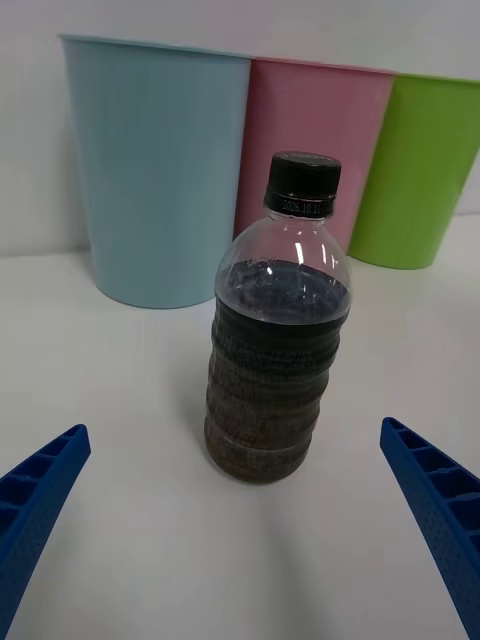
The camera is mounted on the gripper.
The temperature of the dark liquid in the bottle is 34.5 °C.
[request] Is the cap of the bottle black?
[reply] Yes, it is.
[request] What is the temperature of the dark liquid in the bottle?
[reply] 34.5 °C
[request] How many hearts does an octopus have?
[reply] Three hearts
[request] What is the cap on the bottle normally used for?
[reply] It is normally used to close the bottle and keep its contents from spilling.
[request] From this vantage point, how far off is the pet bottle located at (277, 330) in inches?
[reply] 7.1
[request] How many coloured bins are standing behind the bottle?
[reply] Three bins
